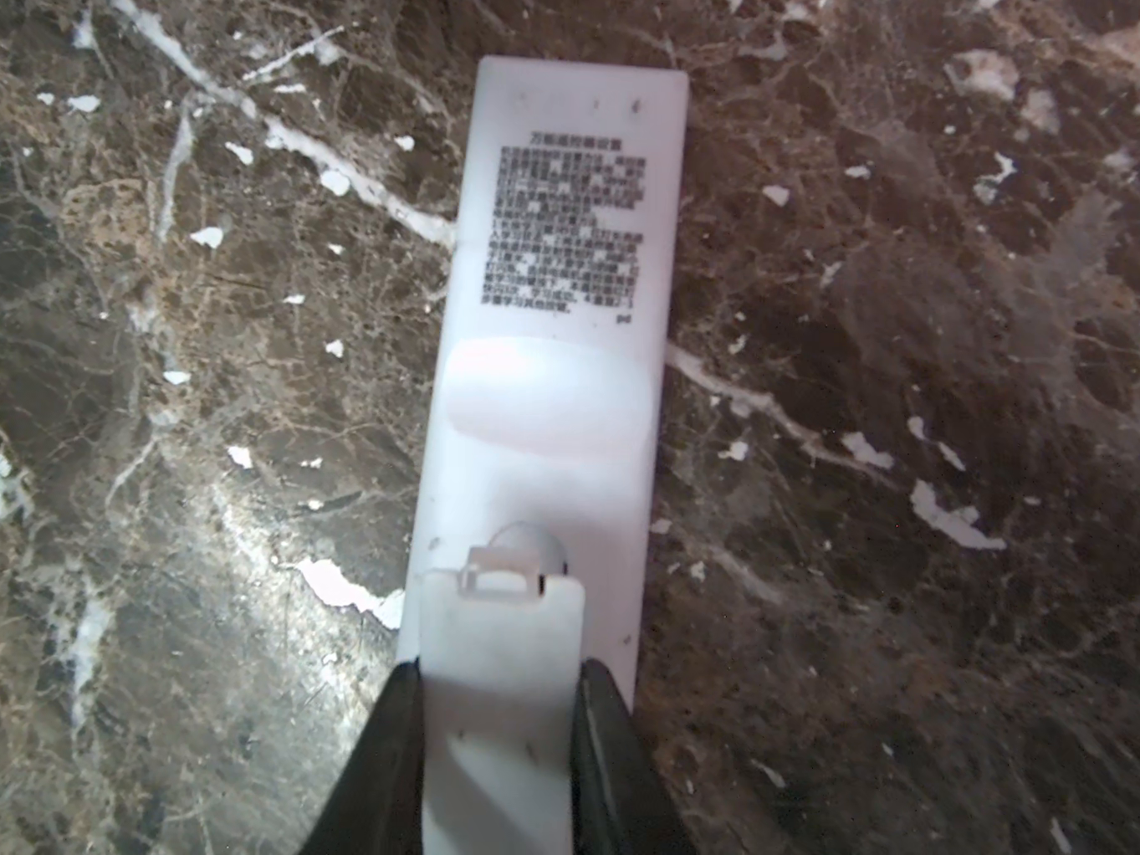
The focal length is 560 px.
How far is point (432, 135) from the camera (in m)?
0.148
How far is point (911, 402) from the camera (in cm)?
12.9
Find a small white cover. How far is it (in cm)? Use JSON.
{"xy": [500, 634], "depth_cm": 8.5}
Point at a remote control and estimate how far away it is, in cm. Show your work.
Position in the image: (564, 243)
Opposite edges: (425, 450), (652, 470)
Apparent span = sqrt((652 - 425)^2 + (470 - 450)^2) = 228 px
Real span: about 4.6 cm
Distance = focal length * real span / apparent span = 560 * 4.6 / 228 = 11.3 cm
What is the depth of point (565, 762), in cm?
8.6
